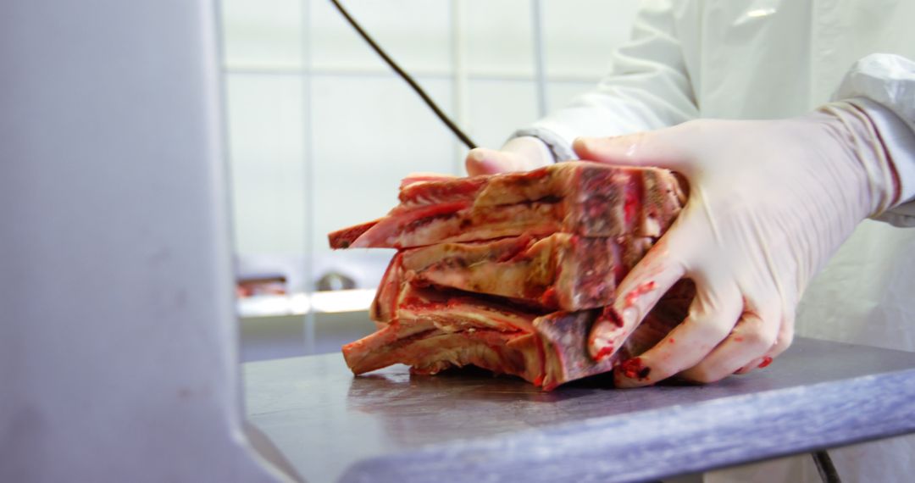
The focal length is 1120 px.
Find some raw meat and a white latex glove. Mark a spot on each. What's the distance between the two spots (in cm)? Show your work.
Raw meat: at (524, 208), depth ≈ 52.3 cm
White latex glove: at (744, 231), depth ≈ 53.1 cm
Offset in the image plane ≈ 10.5 cm
Depth offset = 53.1 - 52.3 = 0.8 cm
Total distance = √(offset in the image plane² + depth offset²) = √(10.5² + 0.8²) = 10.5 cm
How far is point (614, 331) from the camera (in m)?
0.497
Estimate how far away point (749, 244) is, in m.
0.530
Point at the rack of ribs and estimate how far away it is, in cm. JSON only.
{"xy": [513, 271], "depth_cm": 52.2}
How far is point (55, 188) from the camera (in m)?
0.336
